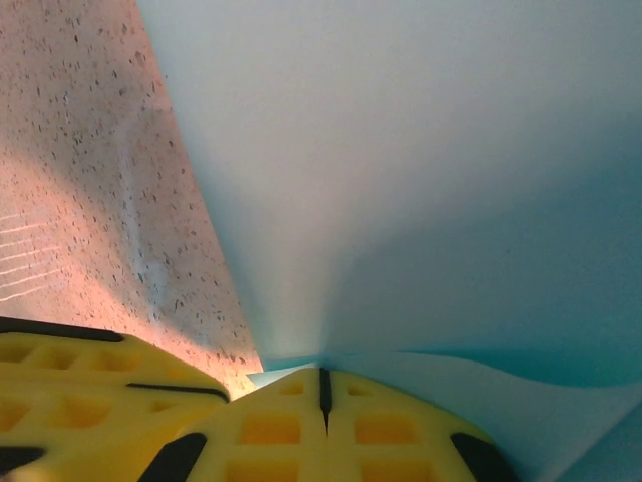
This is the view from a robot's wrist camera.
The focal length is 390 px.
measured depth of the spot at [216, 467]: 6 cm.
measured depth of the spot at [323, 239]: 8 cm.
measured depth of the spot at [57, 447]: 6 cm.
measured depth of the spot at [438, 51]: 6 cm.
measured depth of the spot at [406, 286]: 7 cm.
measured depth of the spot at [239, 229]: 10 cm.
